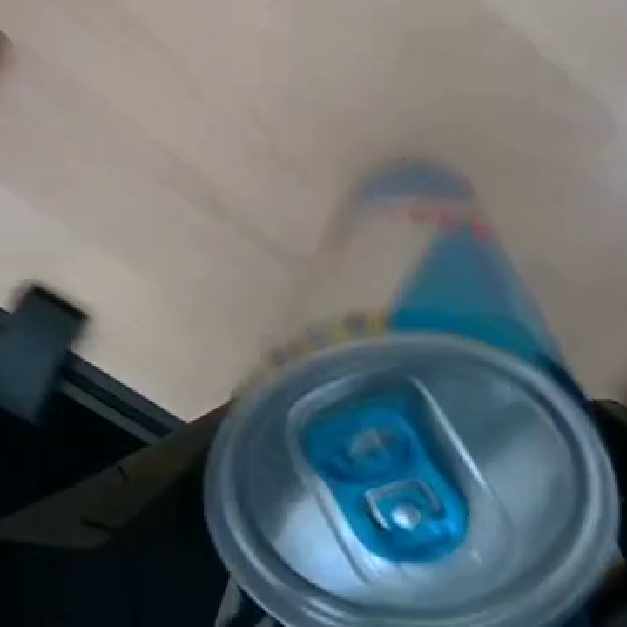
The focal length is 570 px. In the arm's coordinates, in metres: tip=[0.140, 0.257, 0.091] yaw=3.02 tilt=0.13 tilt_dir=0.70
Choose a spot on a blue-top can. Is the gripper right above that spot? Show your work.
Blue-top can: at (406, 471)
Going straight down, the gripper lands at: (429, 412)
Error right in the image ≈ -0.005 m
Error up in the image ≈ 0.004 m
Image right, in the arm's axes = (cos(yaw), sin(yaw)) = (cos(3.02), sin(3.02)) = (-0.993, 0.121)
Image up, in the arm's axes = (-sin(yaw), cos(yaw)) = (-0.121, -0.993)
Move = error right × image right + error up × image up = -0.005 × (-0.993, 0.121) + 0.004 × (-0.121, -0.993) = (0.004, -0.005) m
Goal = tip + move = (0.140, 0.257) + (0.004, -0.005) = (0.144, 0.252) m
Length of the move = √(0.004² + (-0.005)²) = 0.006 m
Lined up (within 0.02 m)? 0.006 < 0.02, so yes
